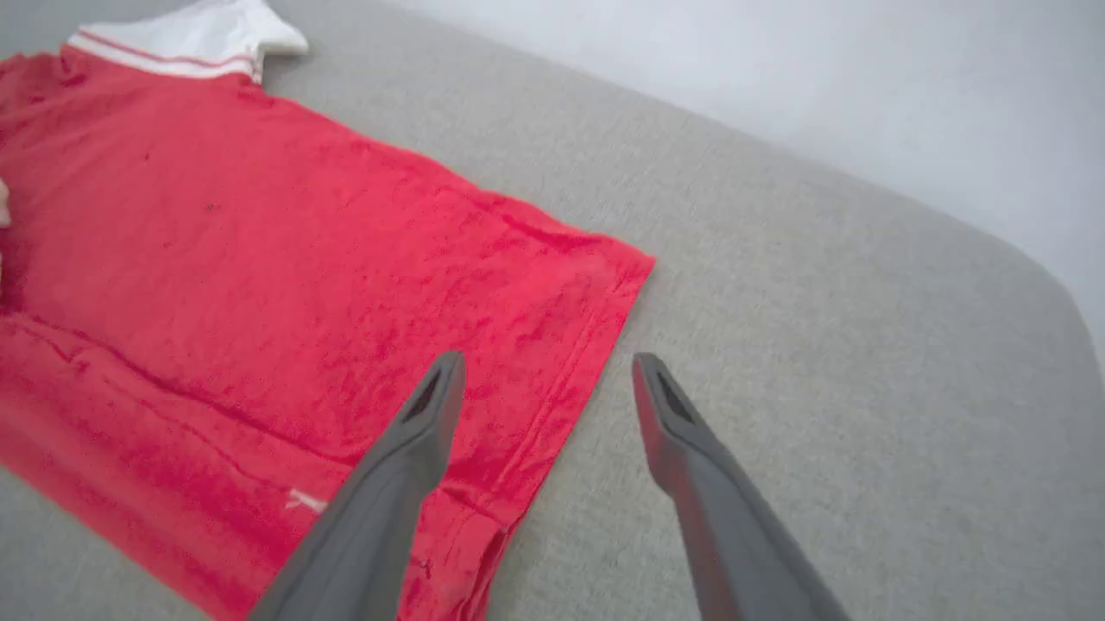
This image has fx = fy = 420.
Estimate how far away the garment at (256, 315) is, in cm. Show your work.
True size ≈ 24.2 cm
Edge pixels: (110, 539), (372, 140)
Size in pixels = √((372 − 110)² + (539 − 140)²) = 477 px
Distance from the camera = focal length × true size ÷ size in pixels = 420 × 24.2 ÷ 477 = 21.3 cm
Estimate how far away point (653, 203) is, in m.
0.28
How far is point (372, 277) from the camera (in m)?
0.22
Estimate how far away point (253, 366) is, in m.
0.20
